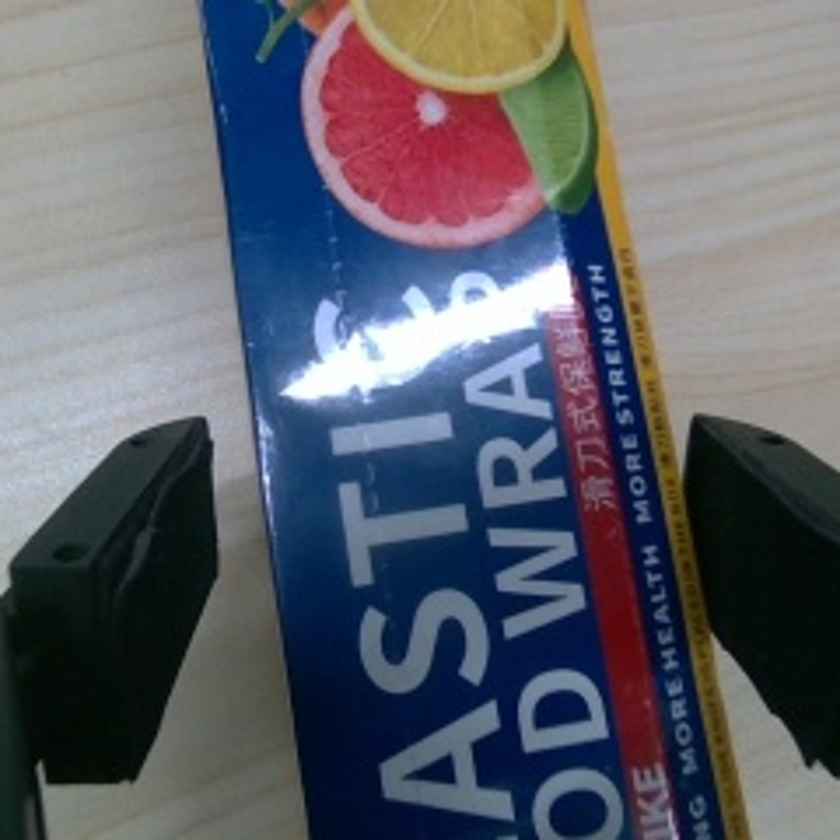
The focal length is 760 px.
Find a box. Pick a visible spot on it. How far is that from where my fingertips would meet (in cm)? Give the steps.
Where the fingertips would meet: pixel (439, 470), depth: about 11.4 cm
Box: pixel (502, 670), depth: about 8.2 cm
Forward = object depth - fingertip depth = 8.2 - 11.4 = -3.2 cm
Right of the fingertips: about 0.4 cm
Down from the fingertips: about 2.0 cm
Total distance = sqrt(forward^2 + right^2 + down^2) = sqrt((-3.2)^2 + 0.4^2 + 2.0^2) = 3.8 cm
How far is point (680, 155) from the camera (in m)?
0.16
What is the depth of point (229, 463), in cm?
13.5
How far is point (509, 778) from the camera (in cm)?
8.1
